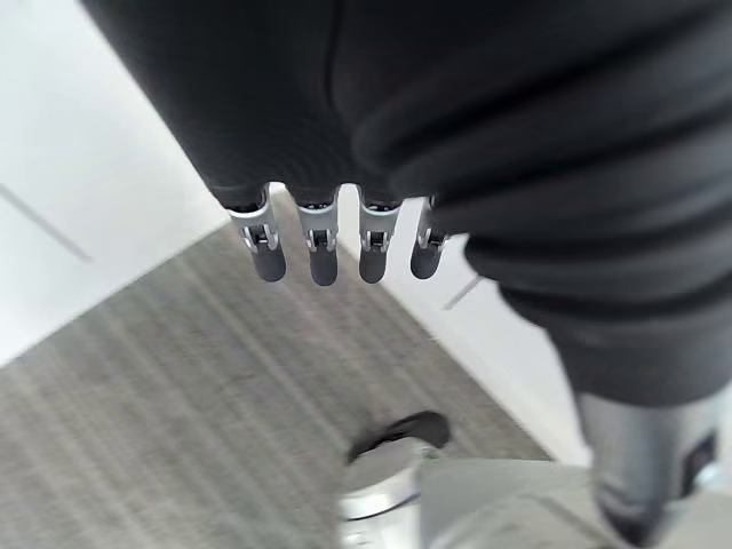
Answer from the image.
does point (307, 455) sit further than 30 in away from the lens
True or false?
False

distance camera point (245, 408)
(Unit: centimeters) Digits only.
55.7

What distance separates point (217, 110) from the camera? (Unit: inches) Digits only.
2.6

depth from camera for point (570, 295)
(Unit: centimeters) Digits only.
6.6

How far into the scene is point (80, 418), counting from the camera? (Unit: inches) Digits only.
20.2

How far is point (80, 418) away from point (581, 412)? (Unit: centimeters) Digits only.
67.2

